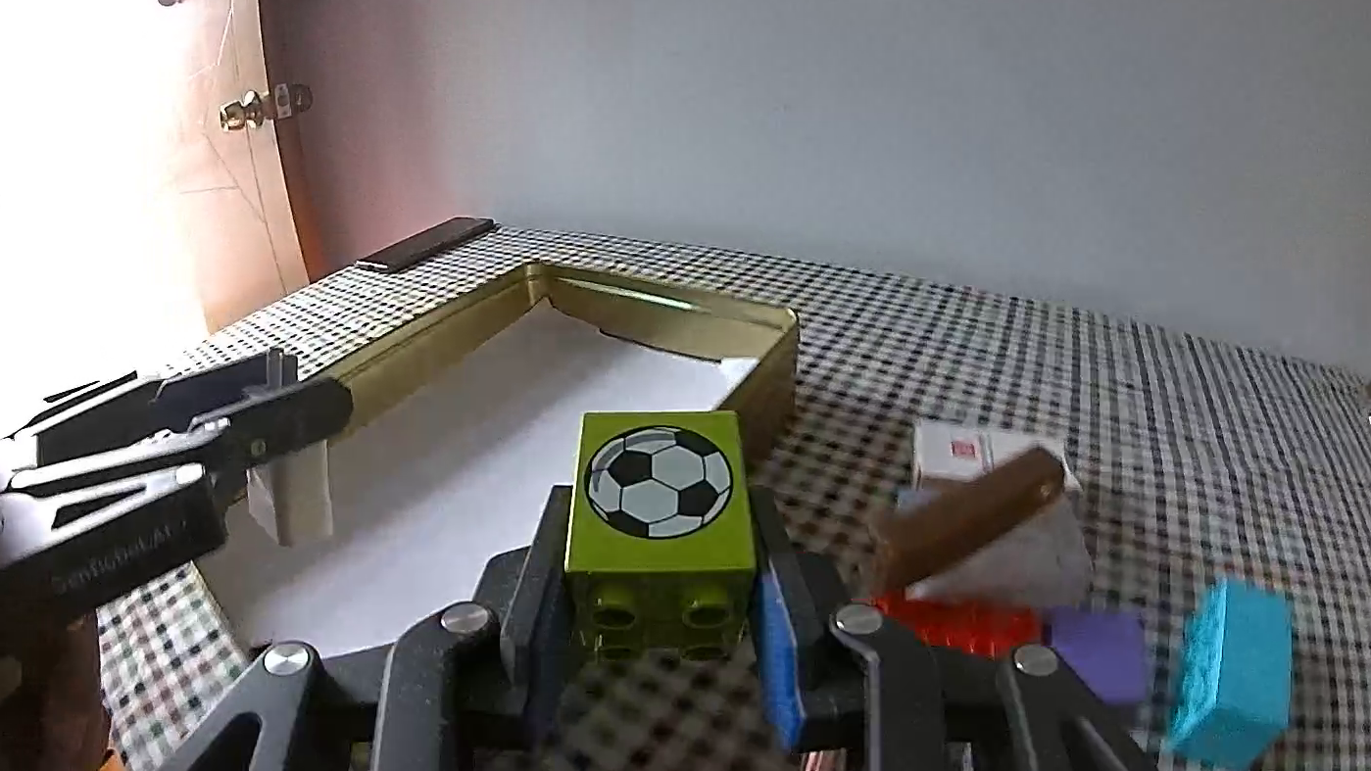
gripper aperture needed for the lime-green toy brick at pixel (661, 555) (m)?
0.030
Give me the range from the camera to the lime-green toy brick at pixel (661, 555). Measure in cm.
9.3
